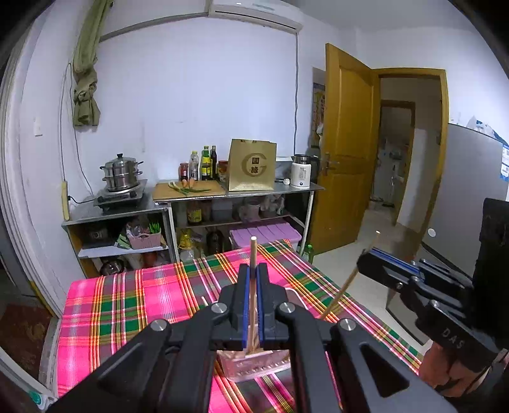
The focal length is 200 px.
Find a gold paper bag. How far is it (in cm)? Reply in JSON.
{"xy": [251, 159], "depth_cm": 112.6}
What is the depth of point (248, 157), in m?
1.115
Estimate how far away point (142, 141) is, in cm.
120.6
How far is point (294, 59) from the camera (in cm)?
130.5
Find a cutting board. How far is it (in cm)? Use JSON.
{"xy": [161, 192], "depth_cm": 108.9}
